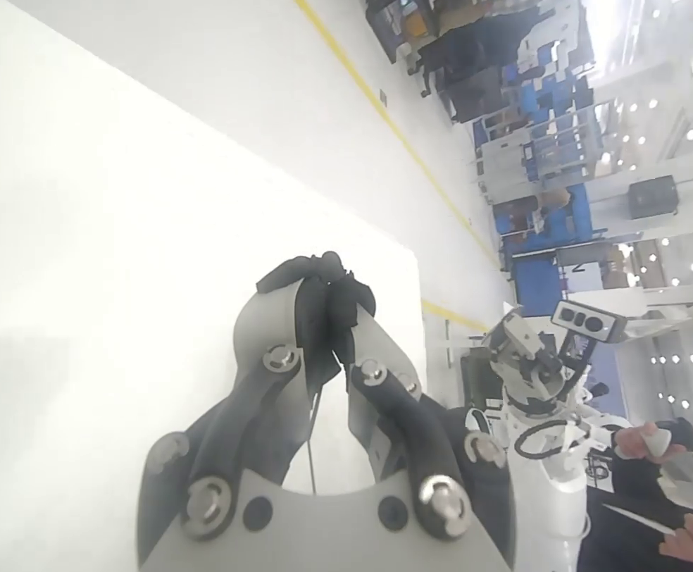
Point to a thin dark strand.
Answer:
(311, 457)

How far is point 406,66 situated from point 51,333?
3.909 m

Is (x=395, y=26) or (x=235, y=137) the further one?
(x=395, y=26)

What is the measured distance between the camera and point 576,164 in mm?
5326

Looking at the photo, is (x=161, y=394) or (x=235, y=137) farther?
(x=235, y=137)

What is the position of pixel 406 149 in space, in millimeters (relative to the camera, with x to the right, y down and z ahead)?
(547, -1259, 2952)

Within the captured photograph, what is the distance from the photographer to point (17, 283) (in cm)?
23.1

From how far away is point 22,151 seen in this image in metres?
0.243

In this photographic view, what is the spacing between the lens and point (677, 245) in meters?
6.319

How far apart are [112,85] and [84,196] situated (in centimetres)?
12.5

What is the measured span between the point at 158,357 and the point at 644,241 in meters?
8.597

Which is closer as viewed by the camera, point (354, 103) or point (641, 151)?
point (354, 103)

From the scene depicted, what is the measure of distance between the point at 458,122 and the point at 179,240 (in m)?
5.471

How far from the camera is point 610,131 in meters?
6.009

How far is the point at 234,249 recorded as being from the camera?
409 mm

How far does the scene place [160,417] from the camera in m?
0.304

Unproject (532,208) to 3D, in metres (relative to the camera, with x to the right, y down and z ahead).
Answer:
(3.400, -1.418, 5.944)

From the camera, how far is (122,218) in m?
0.300
